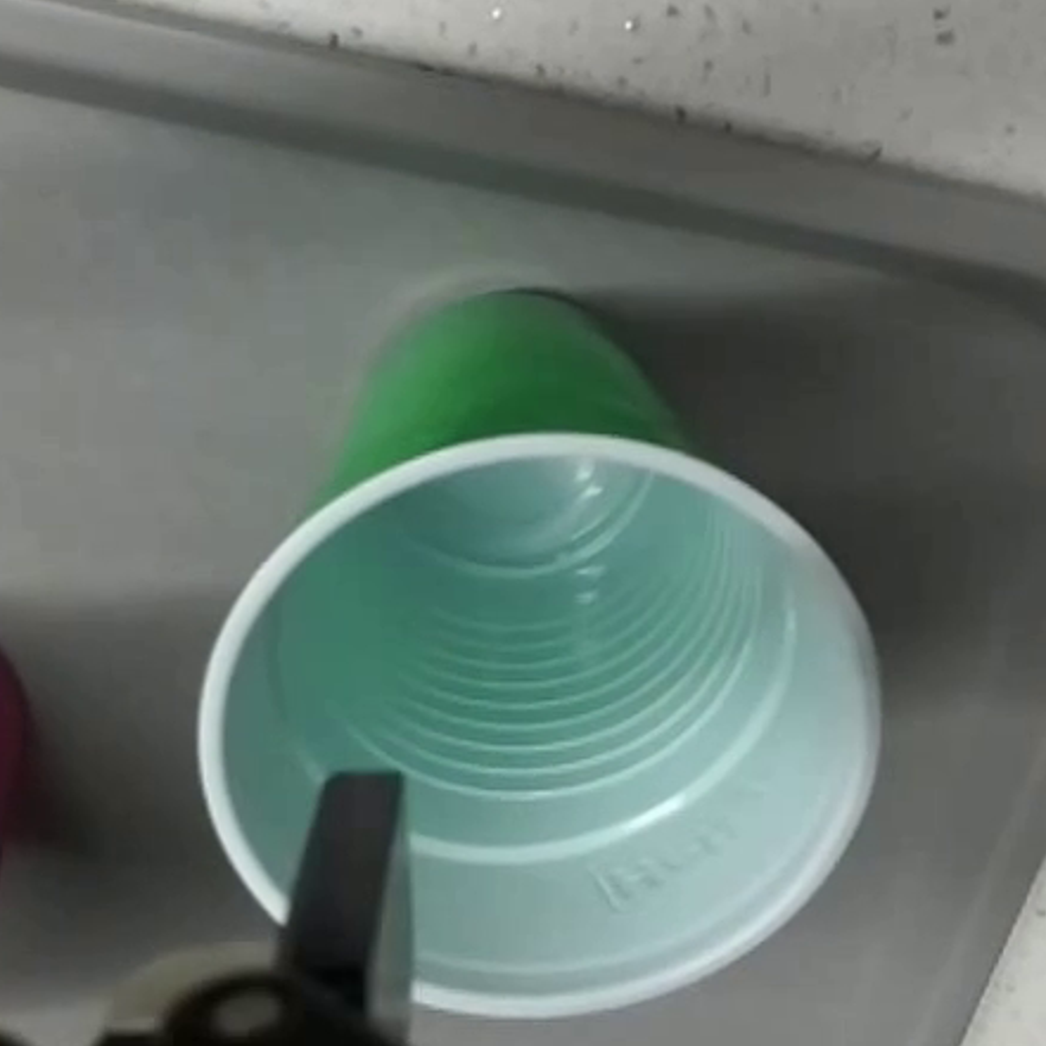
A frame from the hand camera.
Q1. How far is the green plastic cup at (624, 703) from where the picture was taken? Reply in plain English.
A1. That's 29.8 centimeters.

